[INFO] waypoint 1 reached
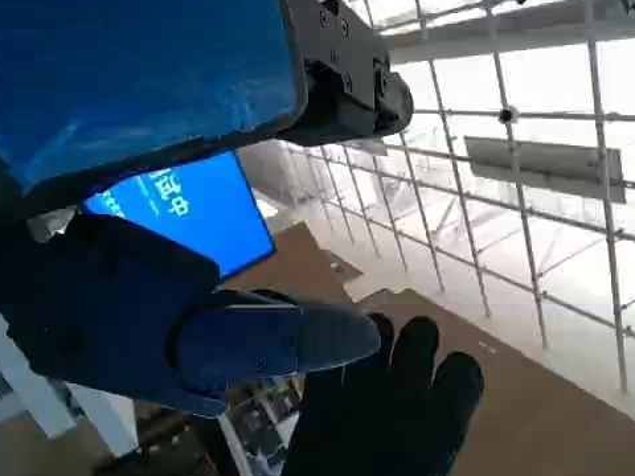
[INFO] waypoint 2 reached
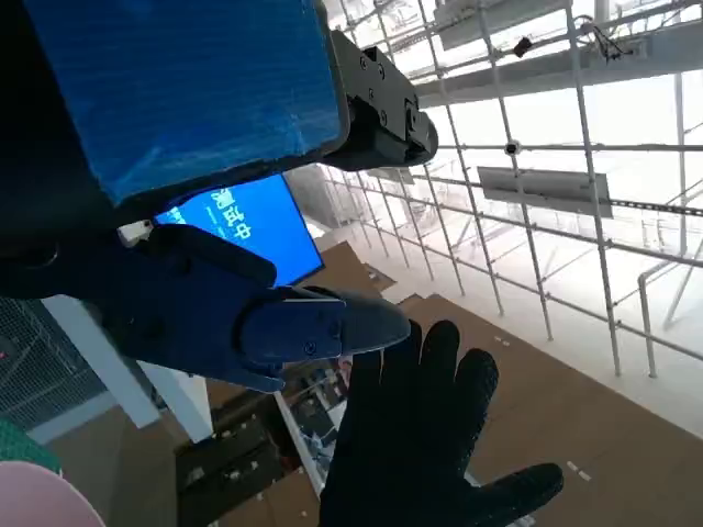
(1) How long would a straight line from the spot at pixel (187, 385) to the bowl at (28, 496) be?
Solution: 0.81 meters
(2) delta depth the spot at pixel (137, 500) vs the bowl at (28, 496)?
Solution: 1.81 meters
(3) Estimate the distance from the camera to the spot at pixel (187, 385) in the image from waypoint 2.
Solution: 1.05 meters
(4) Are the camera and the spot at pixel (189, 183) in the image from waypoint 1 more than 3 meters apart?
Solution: nope
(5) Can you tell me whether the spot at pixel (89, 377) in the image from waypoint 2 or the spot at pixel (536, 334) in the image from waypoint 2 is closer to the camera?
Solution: the spot at pixel (89, 377) in the image from waypoint 2
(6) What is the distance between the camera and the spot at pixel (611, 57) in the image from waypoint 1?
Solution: 2.62 meters
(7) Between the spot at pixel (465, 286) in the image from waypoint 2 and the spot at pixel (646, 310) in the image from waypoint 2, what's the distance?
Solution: 1.68 meters
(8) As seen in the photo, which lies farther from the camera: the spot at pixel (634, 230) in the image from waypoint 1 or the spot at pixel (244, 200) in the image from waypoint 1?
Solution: the spot at pixel (634, 230) in the image from waypoint 1
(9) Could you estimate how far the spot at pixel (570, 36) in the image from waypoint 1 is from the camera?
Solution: 2.55 meters
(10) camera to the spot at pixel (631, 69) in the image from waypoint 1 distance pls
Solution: 2.57 meters
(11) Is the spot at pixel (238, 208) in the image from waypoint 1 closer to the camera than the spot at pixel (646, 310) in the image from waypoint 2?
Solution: yep
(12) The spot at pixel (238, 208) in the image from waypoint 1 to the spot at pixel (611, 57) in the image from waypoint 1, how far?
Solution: 2.30 meters
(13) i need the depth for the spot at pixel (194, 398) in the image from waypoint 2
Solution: 1.03 meters
